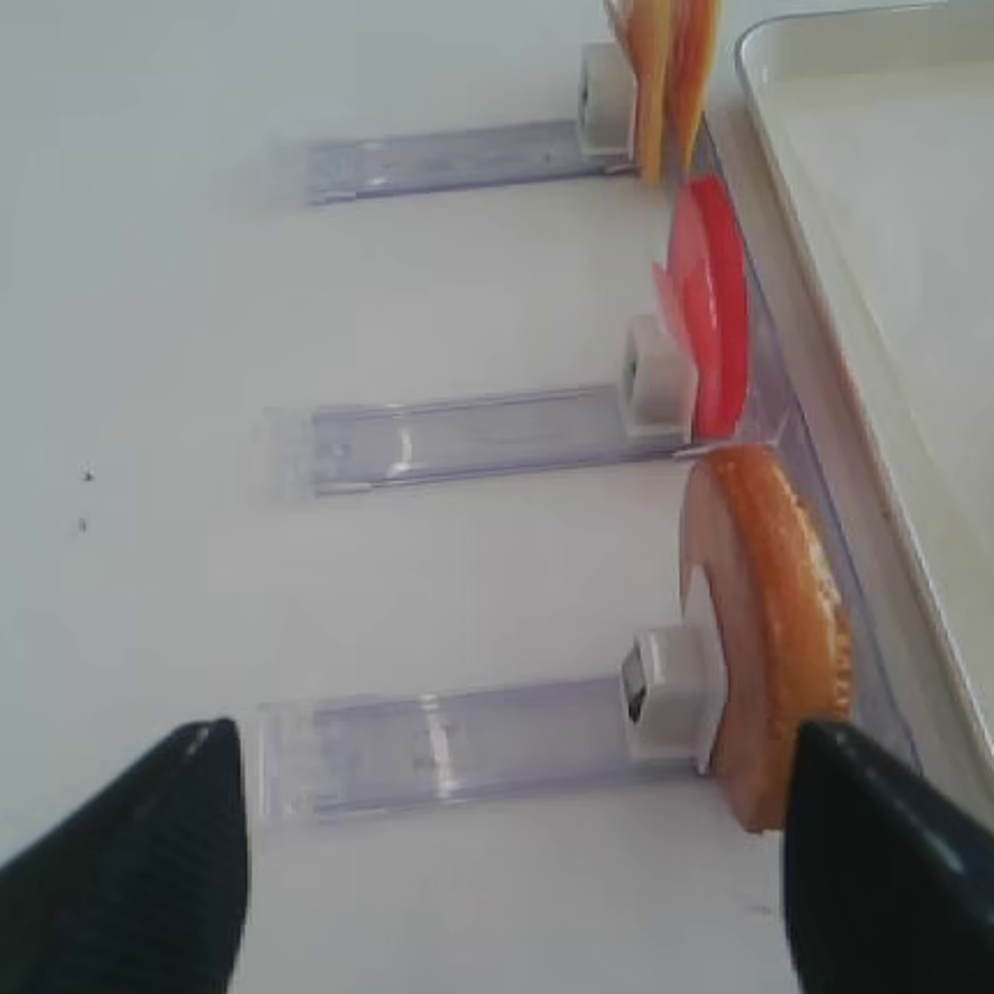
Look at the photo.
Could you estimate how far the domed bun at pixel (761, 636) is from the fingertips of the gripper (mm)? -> 139 mm
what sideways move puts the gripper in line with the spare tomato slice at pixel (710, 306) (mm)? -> 61 mm right
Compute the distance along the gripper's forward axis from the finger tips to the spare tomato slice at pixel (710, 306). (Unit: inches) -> 9.0 in
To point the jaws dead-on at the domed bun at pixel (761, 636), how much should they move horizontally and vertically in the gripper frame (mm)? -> 56 mm right, 47 mm down
